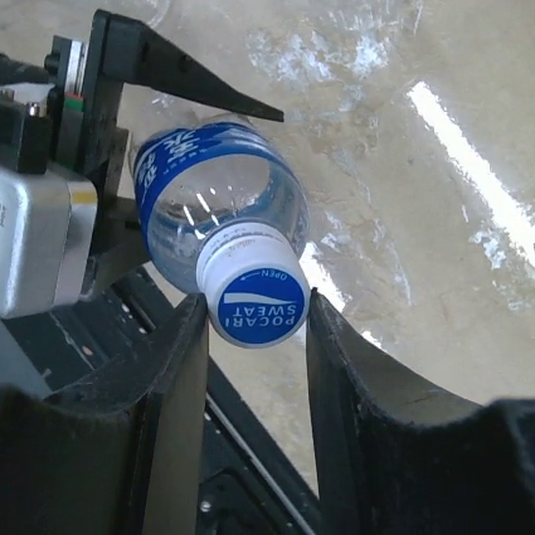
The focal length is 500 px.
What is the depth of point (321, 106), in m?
0.36
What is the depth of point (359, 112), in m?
0.35
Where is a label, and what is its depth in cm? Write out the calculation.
Position in the image: (262, 305)
Endpoints: (222, 325), (300, 286)
Apparent size = sqrt((300 - 222)**2 + (325 - 286)**2) = 87 px
Physical size ~ 2.3 cm
Depth = focal length * physical size / apparent size = 500 * 2.3 / 87 = 13.2 cm
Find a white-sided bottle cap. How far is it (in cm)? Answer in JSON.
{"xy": [251, 280], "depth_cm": 13.0}
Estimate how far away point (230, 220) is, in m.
0.15
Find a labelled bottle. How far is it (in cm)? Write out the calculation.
Position in the image: (215, 188)
Endpoints: (151, 255), (307, 214)
Apparent size = sqrt((307 - 151)**2 + (255 - 214)**2) = 161 px
Physical size ~ 6.0 cm
Depth = focal length * physical size / apparent size = 500 * 6.0 / 161 = 18.6 cm
